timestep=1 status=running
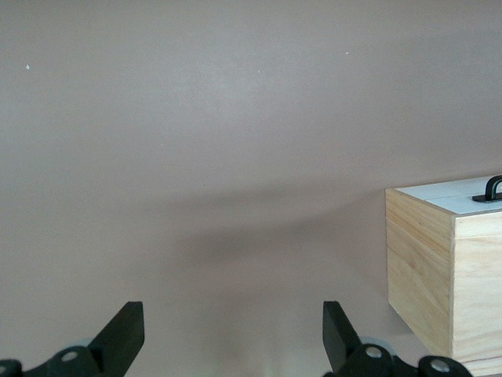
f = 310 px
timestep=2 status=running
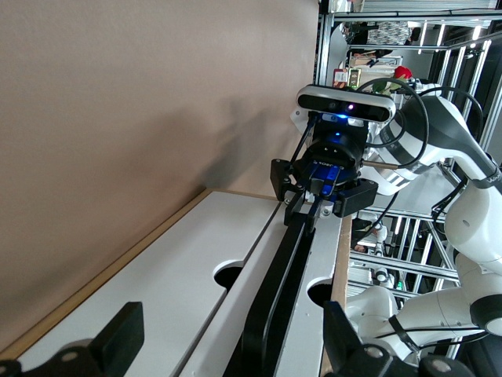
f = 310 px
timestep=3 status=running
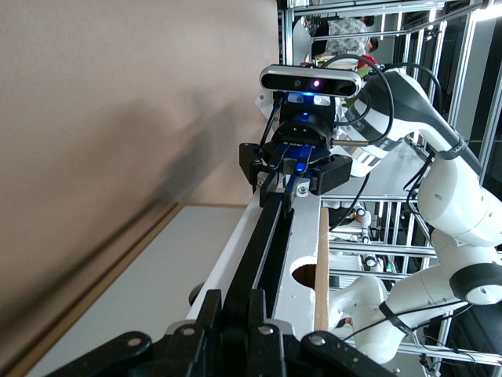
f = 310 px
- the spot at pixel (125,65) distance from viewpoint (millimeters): 313
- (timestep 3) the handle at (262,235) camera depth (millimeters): 207
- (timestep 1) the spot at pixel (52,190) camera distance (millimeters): 575
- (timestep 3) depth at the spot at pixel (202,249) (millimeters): 324
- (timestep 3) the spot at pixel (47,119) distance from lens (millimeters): 224
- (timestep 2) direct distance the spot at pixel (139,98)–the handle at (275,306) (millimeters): 219
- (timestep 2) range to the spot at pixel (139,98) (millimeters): 283
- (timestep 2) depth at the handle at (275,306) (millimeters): 202
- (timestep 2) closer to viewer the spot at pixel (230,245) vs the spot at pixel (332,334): spot at pixel (332,334)
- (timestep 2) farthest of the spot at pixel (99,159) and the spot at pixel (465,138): spot at pixel (465,138)
